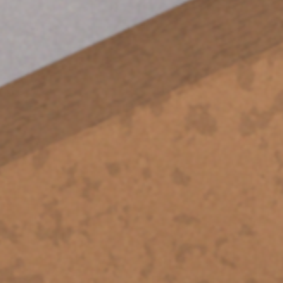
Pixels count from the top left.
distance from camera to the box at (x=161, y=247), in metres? Somewhere near 0.140 metres.
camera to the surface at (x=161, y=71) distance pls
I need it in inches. It's 6.0 inches away.
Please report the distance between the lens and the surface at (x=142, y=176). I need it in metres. The surface at (x=142, y=176) sits about 0.137 metres away.
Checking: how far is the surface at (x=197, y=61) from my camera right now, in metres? Estimated at 0.145 metres.
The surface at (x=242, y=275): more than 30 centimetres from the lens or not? No
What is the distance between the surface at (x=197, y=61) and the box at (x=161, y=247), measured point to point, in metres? ~0.028 metres
